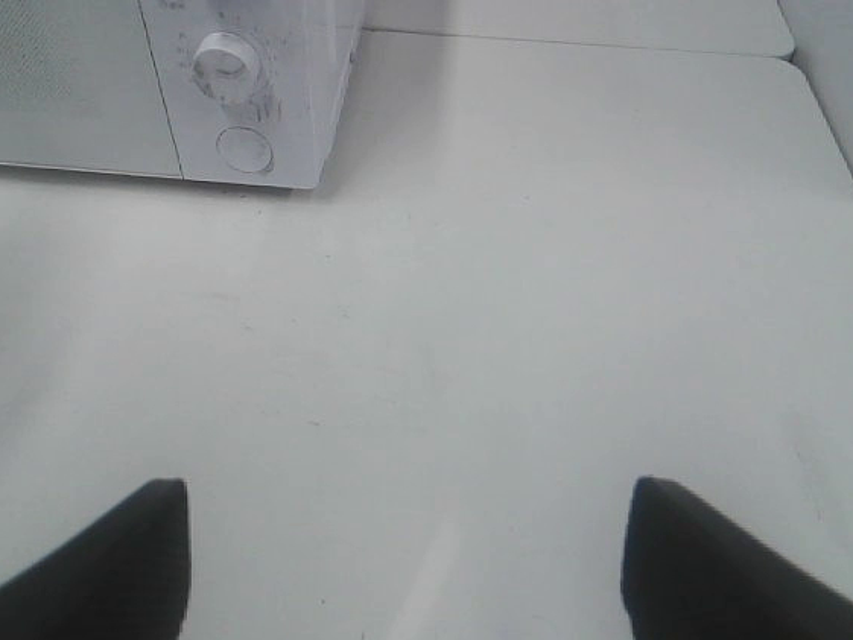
Gripper's leading side when heading for the round button near (244,148), camera view: right or left?
=> Left.
If only the left half of the picture were kept, would the round button near (244,148) be cropped out?
=> No.
